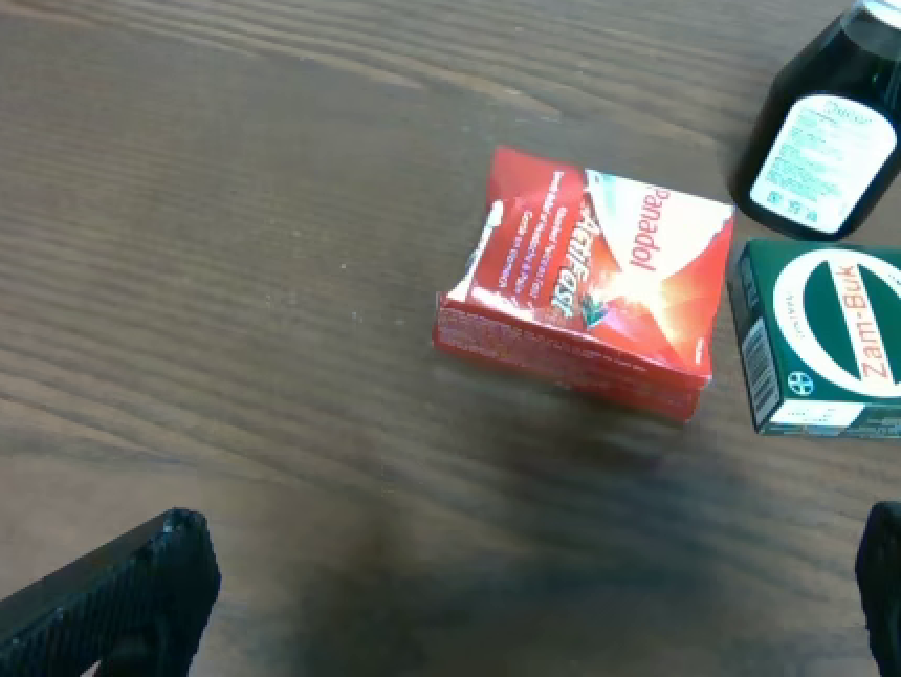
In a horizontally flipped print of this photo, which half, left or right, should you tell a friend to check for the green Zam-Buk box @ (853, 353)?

Left.

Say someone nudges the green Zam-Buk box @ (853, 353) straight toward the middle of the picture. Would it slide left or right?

Left.

